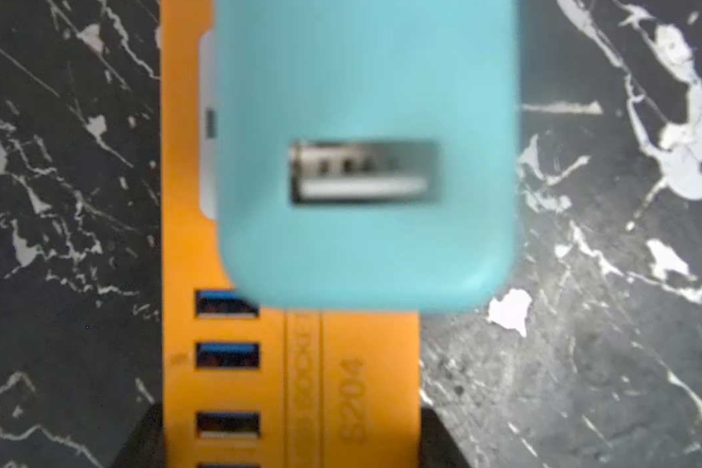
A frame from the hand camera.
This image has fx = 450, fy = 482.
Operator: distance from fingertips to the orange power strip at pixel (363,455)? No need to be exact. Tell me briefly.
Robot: I'd put it at 22 mm.
